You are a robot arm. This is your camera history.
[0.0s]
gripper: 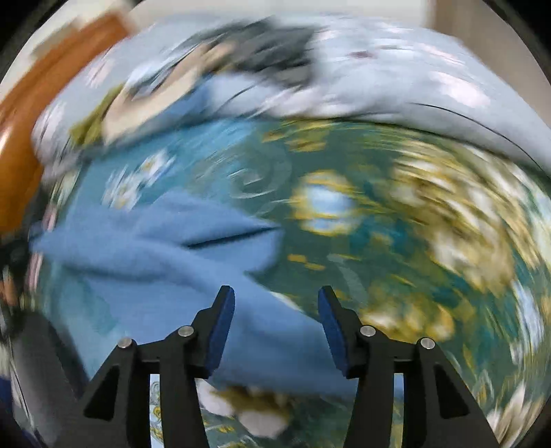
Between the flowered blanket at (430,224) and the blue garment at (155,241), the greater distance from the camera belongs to the blue garment.
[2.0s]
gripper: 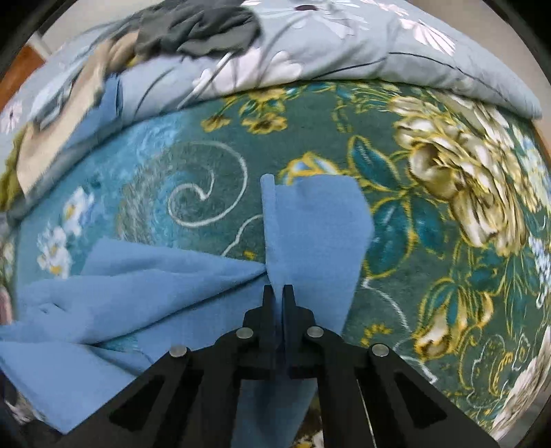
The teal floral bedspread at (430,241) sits 134 millimeters from the camera.
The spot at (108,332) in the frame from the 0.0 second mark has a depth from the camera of 214 millimeters.
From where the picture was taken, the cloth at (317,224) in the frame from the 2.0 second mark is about 142 millimeters away.
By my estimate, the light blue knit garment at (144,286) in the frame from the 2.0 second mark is 135 millimeters from the camera.
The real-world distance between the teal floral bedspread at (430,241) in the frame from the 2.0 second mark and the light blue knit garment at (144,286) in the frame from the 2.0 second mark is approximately 226 millimeters.
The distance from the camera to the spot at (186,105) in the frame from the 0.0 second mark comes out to 304 millimeters.
